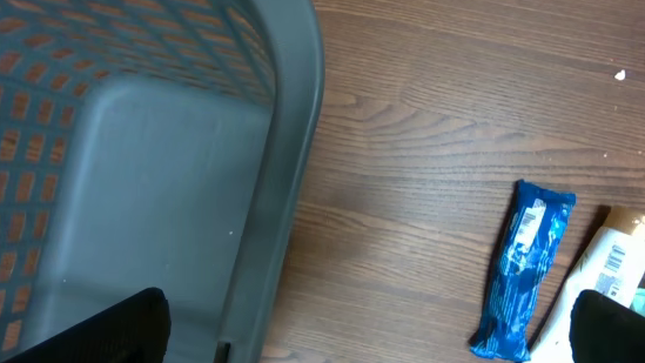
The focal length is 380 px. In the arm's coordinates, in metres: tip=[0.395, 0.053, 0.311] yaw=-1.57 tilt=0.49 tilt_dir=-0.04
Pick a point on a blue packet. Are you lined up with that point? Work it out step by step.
Blue packet: pixel (542, 210)
Going straight down, the gripper lands at: (357, 217)
Error right in the image ≈ 0.186 m
Error up in the image ≈ 0.010 m
Image right, in the arm's axes = (cos(yaw), sin(yaw)) = (cos(-1.57), sin(-1.57)) = (0.001, -1.000)
Image up, in the arm's axes = (-sin(yaw), cos(yaw)) = (1.000, 0.001)
Move = error right × image right + error up × image up = 0.186 × (0.001, -1.000) + 0.010 × (1.000, 0.001) = (0.010, -0.186) m
Goal = tip + move = (0.395, 0.053) + (0.010, -0.186) = (0.405, -0.133) m
Length of the move = √(0.010² + (-0.186)²) = 0.186 m
Lined up (within 0.02 m)? 0.186 ≥ 0.02, so no
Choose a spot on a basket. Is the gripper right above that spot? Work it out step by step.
Basket: pixel (155, 58)
Going straight down, the gripper lands at: (357, 217)
Error right in the image ≈ -0.175 m
Error up in the image ≈ 0.141 m
Image right, in the arm's axes = (cos(yaw), sin(yaw)) = (cos(-1.57), sin(-1.57)) = (0.001, -1.000)
Image up, in the arm's axes = (-sin(yaw), cos(yaw)) = (1.000, 0.001)
Move = error right × image right + error up × image up = -0.175 × (0.001, -1.000) + 0.141 × (1.000, 0.001) = (0.141, 0.175) m
Goal = tip + move = (0.395, 0.053) + (0.141, 0.175) = (0.536, 0.228) m
Length of the move = √(0.141² + 0.175²) = 0.225 m
Lined up (within 0.02 m)? 0.225 ≥ 0.02, so no
